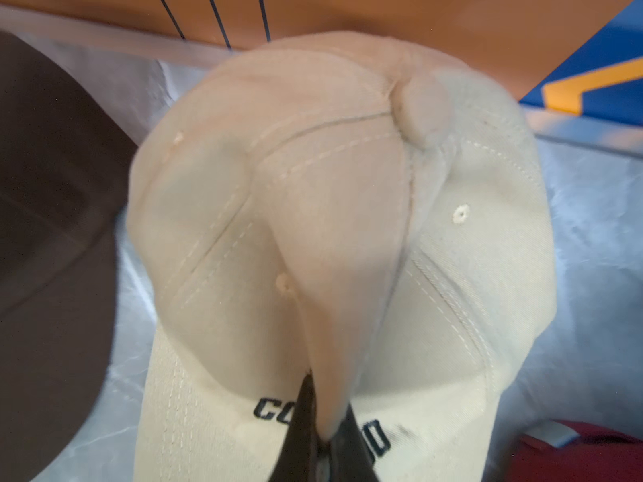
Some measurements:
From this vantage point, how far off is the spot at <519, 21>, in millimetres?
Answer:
157 millimetres
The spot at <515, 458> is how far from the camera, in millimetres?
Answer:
155 millimetres
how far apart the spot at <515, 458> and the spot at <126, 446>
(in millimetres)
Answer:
227 millimetres
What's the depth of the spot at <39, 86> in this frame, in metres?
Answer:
0.119 metres
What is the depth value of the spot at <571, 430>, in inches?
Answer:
6.1 inches
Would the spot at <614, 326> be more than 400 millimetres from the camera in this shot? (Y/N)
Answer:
N
